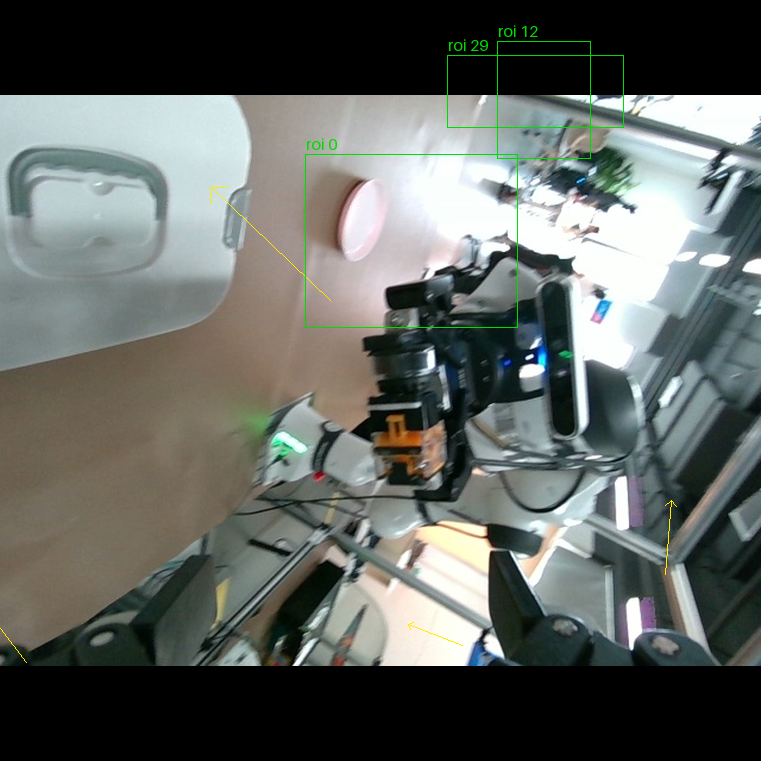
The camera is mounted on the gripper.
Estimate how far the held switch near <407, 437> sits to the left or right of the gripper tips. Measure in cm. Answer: 2.2 cm to the right
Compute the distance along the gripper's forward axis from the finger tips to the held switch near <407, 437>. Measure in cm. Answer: 7.6 cm
